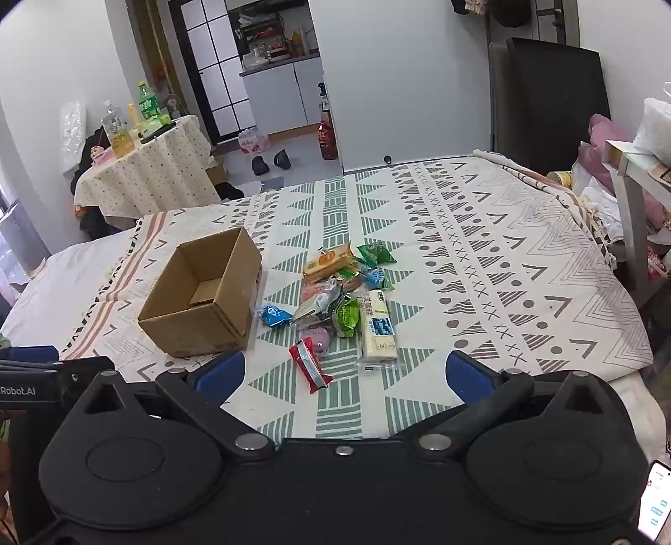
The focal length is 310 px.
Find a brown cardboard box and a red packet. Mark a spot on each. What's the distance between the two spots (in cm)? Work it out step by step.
Brown cardboard box: pixel (196, 309), depth ≈ 37.1 cm
Red packet: pixel (301, 351), depth ≈ 38.9 cm
Offset in the image plane ≈ 14.6 cm
Depth offset = 38.9 − 37.1 = 1.8 cm
Straight-line distance = √(offset in the image plane² + depth offset²) = √(14.6² + 1.8²) = 14.7 cm
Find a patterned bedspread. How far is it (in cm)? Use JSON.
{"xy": [497, 275], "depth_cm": 45.4}
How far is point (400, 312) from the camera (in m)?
0.441
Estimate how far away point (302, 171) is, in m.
2.057
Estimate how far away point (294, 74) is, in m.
2.329
